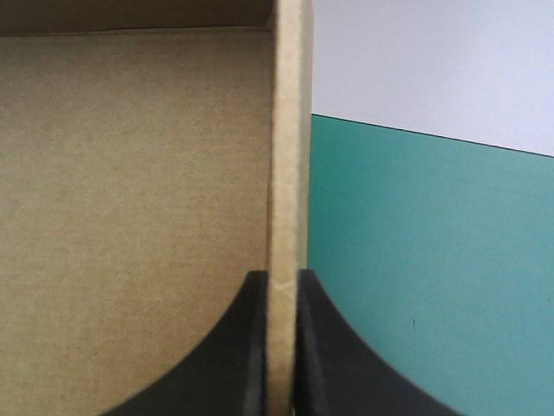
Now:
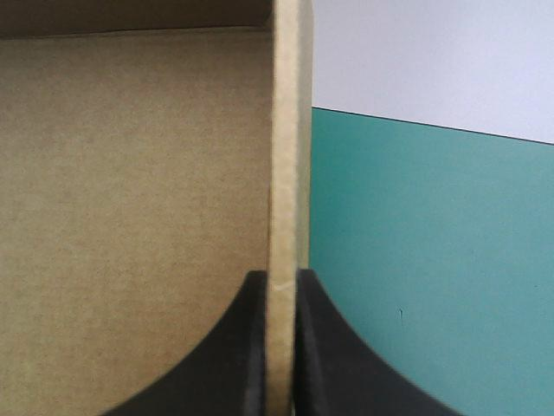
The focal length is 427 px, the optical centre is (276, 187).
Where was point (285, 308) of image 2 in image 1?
moved
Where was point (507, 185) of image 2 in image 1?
[521, 198]
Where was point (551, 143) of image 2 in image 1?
out of view
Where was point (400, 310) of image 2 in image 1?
[412, 320]
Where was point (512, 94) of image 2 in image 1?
[527, 108]
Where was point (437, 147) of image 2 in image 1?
[452, 159]
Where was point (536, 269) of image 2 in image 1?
[549, 282]
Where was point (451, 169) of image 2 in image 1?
[465, 181]
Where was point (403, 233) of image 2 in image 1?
[417, 243]
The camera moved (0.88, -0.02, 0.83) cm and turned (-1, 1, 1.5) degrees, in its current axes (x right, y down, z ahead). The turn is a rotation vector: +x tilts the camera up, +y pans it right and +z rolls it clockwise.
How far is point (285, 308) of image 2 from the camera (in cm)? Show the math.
Same point in image 1: it moved, so can't triangulate
Depth ≈ 8.3 cm
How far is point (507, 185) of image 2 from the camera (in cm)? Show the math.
Same point in image 1: (521, 198)
Lens distortion: small
With the camera's turn undone = (521, 198) rotated by (1, -1, -1.5) degrees = (511, 184)
Shift in x = 511 - 507 = 4 px, too small to triangulate
Depth ≈ 42.2 cm
